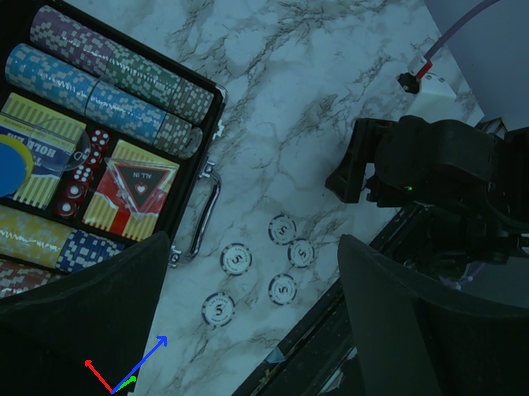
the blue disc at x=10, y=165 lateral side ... left
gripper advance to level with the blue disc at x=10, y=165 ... 12.2 cm
